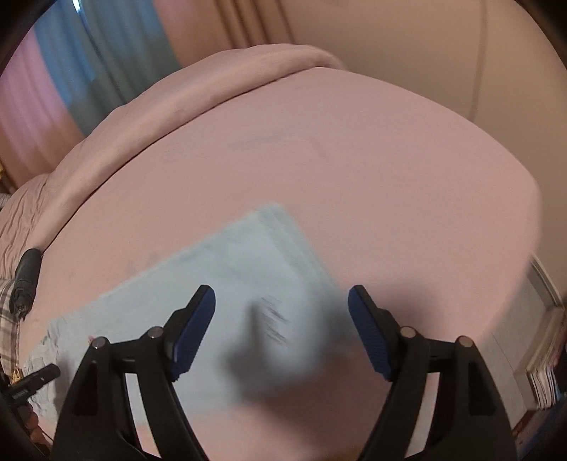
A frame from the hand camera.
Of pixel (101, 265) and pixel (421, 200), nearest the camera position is pixel (421, 200).
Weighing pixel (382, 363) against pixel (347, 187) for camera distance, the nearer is pixel (382, 363).
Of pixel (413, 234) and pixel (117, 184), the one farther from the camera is pixel (117, 184).
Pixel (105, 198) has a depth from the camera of 306 mm.
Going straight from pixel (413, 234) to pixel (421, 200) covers 42 mm.
